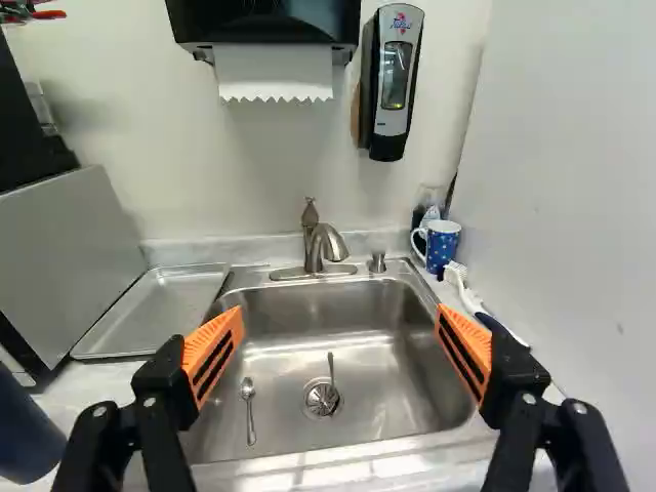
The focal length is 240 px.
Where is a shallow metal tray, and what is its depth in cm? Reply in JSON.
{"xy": [167, 302], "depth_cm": 62.1}
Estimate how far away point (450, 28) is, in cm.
55.2
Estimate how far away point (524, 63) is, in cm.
44.2
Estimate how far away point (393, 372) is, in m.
0.68
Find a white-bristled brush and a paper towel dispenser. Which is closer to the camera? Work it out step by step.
White-bristled brush: pixel (454, 271), depth ~ 65.6 cm
Paper towel dispenser: pixel (201, 23), depth ~ 35.7 cm
Depths: 35.7 < 65.6
Closer to the camera: paper towel dispenser
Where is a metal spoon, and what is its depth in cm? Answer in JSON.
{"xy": [247, 390], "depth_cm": 62.4}
